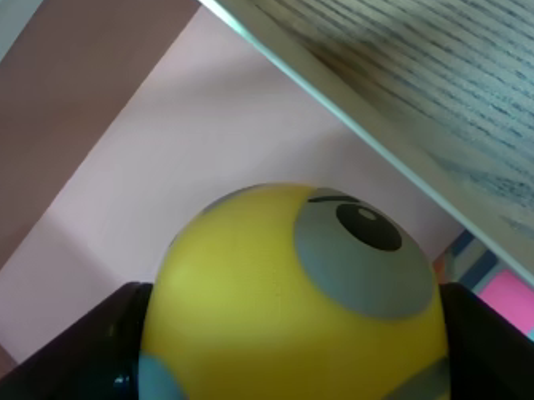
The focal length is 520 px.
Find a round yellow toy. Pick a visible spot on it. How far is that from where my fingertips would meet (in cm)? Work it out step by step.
Where the fingertips would meet: pixel (285, 313), depth: about 9.5 cm
Round yellow toy: pixel (294, 325), depth: about 7.1 cm
Ahead = object depth - fingertip depth = 7.1 - 9.5 = -2.4 cm
Right of the fingertips: about 0.1 cm
Down from the fingertips: about -0.7 cm
Distance = sqrt(ahead^2 + right^2 + down^2) = sqrt((-2.4)^2 + 0.1^2 + (-0.7)^2) = 2.5 cm
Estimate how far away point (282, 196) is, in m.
0.09
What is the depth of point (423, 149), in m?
0.19
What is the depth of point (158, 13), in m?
0.18
